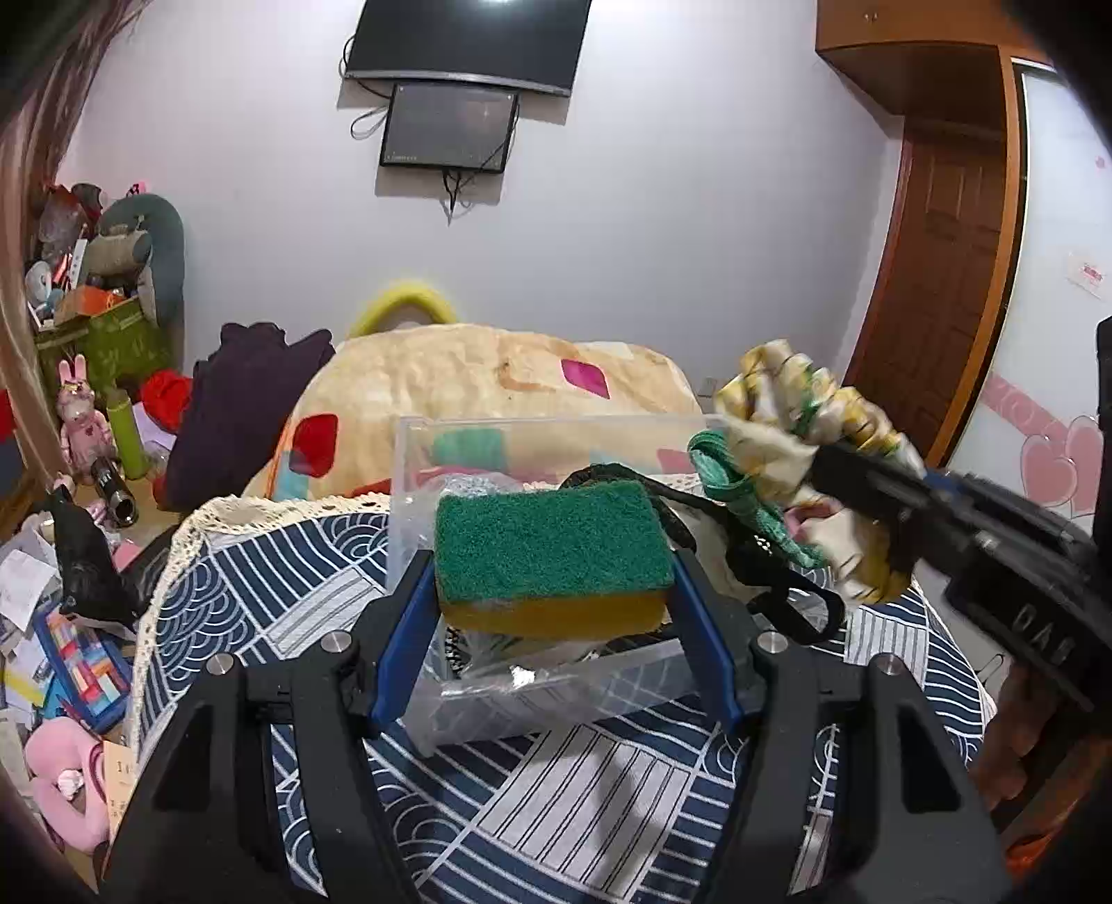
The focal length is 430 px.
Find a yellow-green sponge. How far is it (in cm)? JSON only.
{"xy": [577, 563], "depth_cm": 10.4}
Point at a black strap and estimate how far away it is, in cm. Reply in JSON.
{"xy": [755, 563], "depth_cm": 16.8}
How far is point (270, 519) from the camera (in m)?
0.25
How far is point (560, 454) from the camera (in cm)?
26.6
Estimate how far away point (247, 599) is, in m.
0.19
